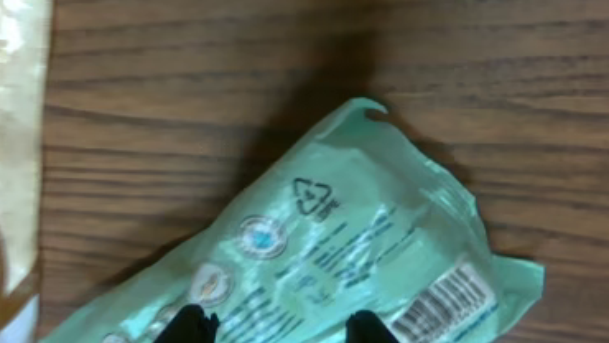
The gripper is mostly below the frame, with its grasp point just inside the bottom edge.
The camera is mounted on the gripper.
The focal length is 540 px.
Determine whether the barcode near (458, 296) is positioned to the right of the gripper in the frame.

Yes

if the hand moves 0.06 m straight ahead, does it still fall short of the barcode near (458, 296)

No

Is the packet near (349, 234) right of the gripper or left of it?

Right

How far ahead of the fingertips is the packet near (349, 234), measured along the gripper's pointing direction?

1.2 in

